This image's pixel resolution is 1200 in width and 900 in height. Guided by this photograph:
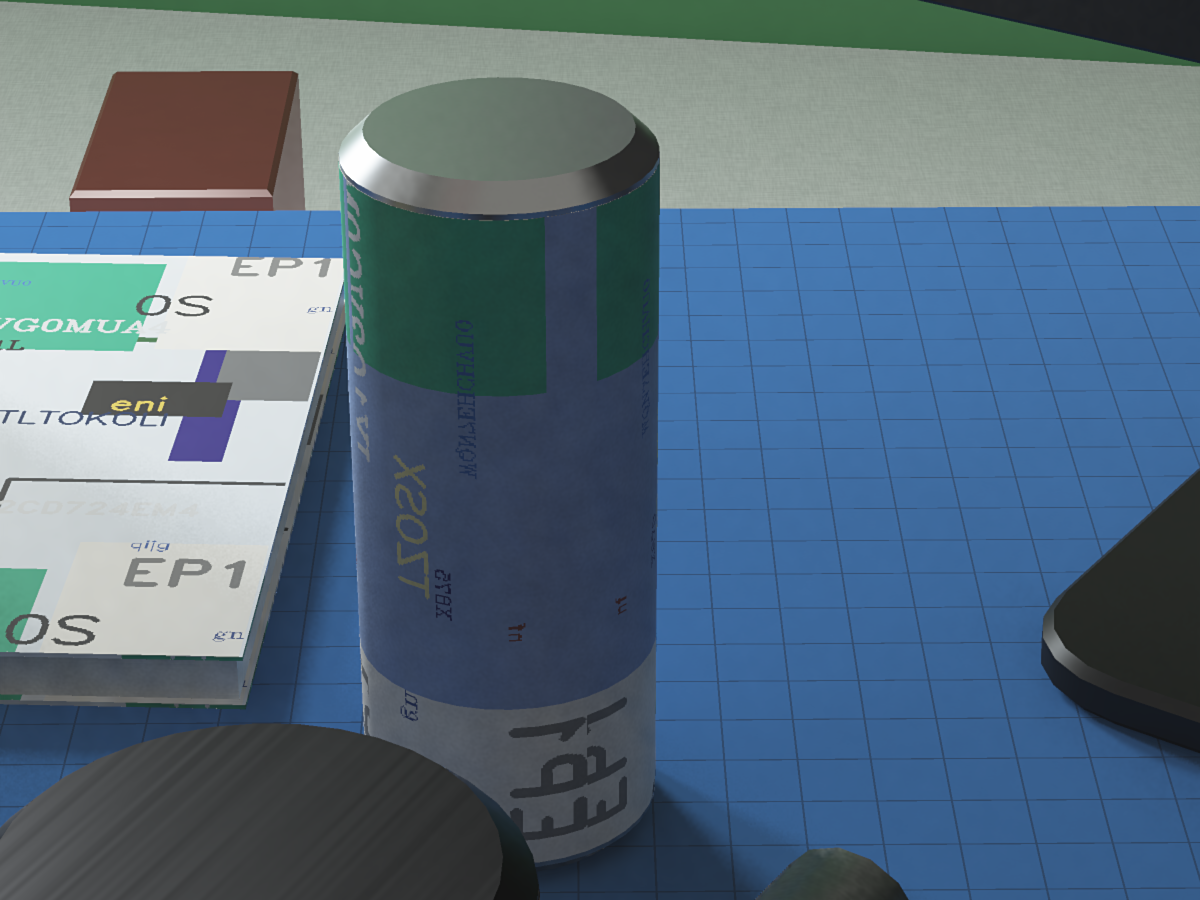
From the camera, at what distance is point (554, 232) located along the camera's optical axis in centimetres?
49.3

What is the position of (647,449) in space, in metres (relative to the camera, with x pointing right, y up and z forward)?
(0.008, 0.000, 0.528)

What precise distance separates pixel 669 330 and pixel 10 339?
156 millimetres

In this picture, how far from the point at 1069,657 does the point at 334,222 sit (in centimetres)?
27.9

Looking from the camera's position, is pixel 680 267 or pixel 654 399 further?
pixel 680 267

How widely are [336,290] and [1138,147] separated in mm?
2538

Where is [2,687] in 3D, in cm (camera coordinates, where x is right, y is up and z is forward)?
(-11.6, -4.6, 60.5)

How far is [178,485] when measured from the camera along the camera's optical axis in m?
0.66

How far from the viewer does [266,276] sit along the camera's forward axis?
749 mm

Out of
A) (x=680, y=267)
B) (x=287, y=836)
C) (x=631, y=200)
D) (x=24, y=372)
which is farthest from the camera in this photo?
(x=680, y=267)

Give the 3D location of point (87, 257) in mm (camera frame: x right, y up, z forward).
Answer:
(-125, 47, 759)

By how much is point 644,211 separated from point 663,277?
27.1 cm

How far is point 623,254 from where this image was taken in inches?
19.82

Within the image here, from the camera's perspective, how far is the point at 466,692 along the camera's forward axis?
53.3cm

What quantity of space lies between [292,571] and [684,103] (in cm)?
268.3

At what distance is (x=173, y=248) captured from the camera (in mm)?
793

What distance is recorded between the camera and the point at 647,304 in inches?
20.28

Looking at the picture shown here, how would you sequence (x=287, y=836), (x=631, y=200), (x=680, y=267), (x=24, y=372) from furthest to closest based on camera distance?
(x=680, y=267), (x=24, y=372), (x=631, y=200), (x=287, y=836)

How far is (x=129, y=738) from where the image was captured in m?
0.59

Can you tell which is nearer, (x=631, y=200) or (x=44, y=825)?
(x=44, y=825)

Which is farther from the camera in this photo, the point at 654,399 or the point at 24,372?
the point at 24,372

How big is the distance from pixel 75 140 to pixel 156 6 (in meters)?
0.39

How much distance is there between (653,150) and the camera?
51.0cm
